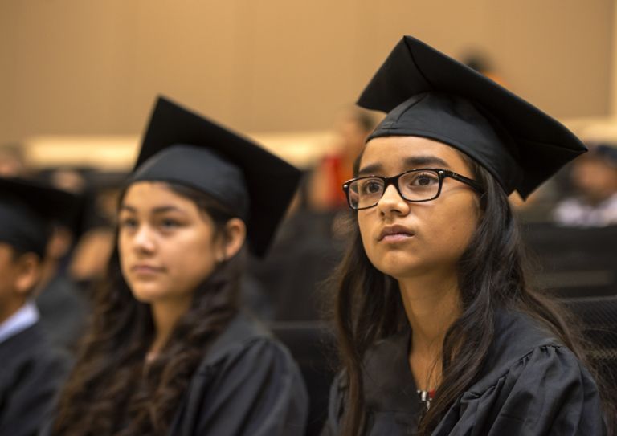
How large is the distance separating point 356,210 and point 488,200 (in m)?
0.51

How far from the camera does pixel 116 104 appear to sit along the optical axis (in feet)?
60.9

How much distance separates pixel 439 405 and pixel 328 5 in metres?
14.9

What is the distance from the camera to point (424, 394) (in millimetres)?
3557

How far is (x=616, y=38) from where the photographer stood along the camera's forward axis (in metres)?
16.0

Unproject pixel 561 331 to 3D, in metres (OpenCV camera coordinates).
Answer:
(0.51, 0.23, 3.43)

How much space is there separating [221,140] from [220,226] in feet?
0.93

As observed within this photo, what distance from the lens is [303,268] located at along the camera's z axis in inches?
283

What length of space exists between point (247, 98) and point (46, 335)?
12078 millimetres

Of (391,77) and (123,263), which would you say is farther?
(123,263)

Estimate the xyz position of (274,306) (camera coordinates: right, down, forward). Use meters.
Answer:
(-0.17, 0.45, 8.59)

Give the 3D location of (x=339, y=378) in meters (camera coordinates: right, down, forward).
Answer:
(0.07, 0.38, 4.00)

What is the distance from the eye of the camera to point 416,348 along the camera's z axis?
380 cm

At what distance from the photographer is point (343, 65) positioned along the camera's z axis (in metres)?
17.7

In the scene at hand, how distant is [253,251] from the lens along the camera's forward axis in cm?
559

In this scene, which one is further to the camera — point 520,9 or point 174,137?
point 520,9

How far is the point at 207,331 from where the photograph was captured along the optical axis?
4961 mm

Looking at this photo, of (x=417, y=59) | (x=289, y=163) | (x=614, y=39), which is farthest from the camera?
(x=614, y=39)

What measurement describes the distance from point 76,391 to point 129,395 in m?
0.25

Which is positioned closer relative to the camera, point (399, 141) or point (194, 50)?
point (399, 141)

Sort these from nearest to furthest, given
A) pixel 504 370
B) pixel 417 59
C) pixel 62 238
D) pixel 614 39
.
pixel 504 370 → pixel 417 59 → pixel 62 238 → pixel 614 39

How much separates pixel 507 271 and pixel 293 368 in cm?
135

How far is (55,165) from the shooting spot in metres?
16.7
